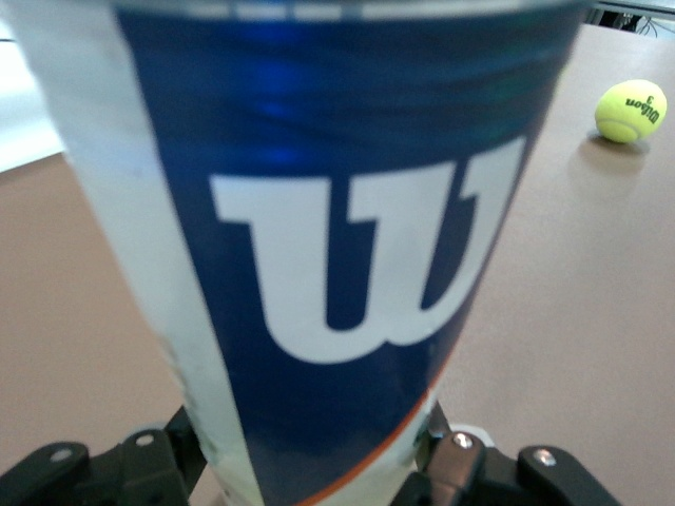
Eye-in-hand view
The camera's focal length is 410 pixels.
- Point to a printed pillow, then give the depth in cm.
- This photo doesn't show any printed pillow.
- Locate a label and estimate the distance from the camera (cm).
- (338, 264), 6 centimeters
